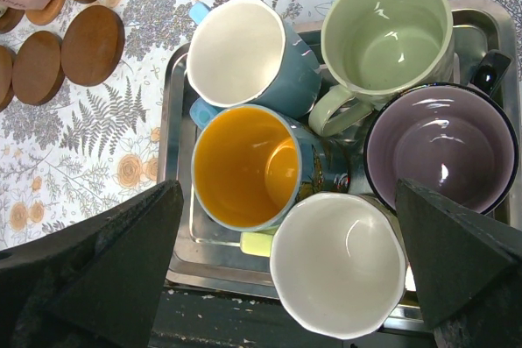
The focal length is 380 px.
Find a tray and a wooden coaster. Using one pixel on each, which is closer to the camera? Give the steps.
Tray: at (210, 265), depth: about 38.7 cm
Wooden coaster: at (94, 36), depth: about 49.5 cm
Comparison: 38.7 < 49.5
Closer: tray
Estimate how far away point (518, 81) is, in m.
0.290
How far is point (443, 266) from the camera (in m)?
0.103
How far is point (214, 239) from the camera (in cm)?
38.9
